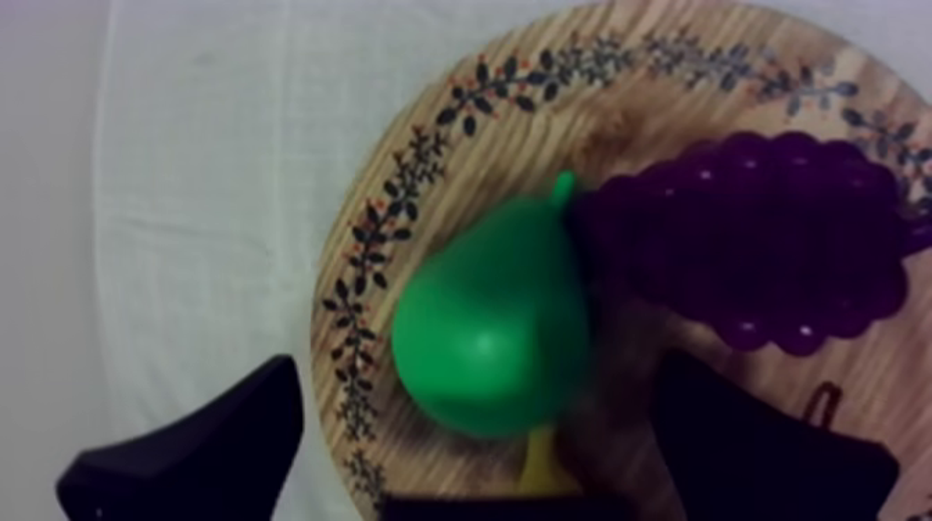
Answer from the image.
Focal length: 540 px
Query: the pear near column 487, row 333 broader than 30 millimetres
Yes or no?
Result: Yes.
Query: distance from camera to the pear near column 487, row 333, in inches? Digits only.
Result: 6.4
